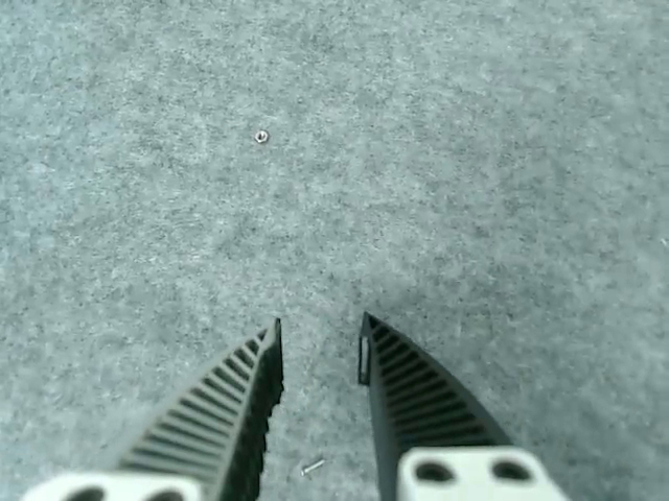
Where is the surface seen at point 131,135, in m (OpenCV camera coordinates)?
(-0.075, -0.043, 0.178)

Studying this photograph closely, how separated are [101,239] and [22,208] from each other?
32mm

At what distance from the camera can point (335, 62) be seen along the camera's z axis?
0.183 metres

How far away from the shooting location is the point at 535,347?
0.556 feet

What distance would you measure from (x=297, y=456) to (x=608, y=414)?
110mm

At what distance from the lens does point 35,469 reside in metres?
0.160

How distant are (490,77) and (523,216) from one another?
5.5cm

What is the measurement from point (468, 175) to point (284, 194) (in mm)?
69

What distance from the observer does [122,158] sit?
0.177 m

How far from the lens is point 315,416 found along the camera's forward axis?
0.166 meters

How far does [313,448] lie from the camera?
165 millimetres

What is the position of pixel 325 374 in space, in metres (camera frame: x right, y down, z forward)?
(-0.002, 0.045, 0.167)

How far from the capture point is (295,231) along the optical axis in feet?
0.569

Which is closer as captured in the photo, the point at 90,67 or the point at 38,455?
the point at 38,455

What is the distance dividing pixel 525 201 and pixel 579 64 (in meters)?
0.060

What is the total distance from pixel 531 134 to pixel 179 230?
137 mm

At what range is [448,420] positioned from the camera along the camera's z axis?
8.9cm

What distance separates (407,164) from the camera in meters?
0.178

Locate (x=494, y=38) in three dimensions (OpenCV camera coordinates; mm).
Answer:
(64, -82, 185)

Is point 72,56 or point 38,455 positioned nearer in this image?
point 38,455
